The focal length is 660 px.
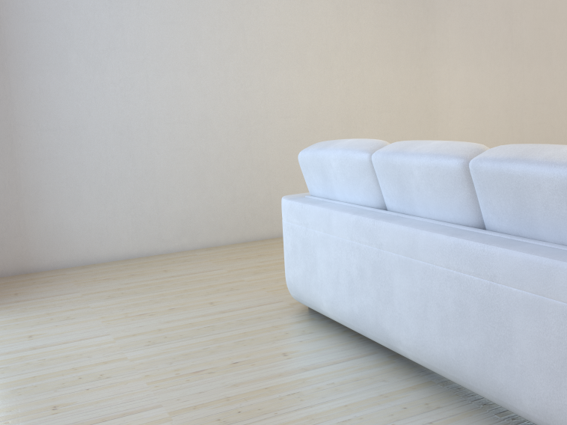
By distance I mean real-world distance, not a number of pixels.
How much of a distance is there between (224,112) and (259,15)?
79 cm

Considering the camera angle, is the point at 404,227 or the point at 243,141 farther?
the point at 243,141

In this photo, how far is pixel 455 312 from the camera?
7.04 feet

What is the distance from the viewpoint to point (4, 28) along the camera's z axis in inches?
168

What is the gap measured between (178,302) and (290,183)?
6.31 feet

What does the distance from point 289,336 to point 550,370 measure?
136 centimetres

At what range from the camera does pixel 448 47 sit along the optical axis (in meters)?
5.79

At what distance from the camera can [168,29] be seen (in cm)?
472

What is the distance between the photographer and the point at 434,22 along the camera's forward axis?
5696 millimetres

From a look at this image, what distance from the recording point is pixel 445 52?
19.0 feet

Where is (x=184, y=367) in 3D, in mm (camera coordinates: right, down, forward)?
(-395, 619, 2674)

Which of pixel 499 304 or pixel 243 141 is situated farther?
pixel 243 141

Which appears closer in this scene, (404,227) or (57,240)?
(404,227)

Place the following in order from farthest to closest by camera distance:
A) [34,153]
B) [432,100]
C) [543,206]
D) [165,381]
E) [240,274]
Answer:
[432,100], [34,153], [240,274], [165,381], [543,206]

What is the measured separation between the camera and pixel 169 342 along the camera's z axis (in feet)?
9.79

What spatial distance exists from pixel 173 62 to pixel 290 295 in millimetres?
2073

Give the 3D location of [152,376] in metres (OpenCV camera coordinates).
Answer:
(-0.51, 0.64, 2.60)

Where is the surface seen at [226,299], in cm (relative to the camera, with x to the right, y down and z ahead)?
(-31, 47, 361)

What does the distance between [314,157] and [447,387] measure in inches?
47.7

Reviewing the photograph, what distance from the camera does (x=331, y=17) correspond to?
5265 mm

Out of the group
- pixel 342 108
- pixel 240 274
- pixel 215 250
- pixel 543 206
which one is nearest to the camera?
pixel 543 206

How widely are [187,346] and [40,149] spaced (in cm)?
218

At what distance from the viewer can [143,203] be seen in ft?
15.7
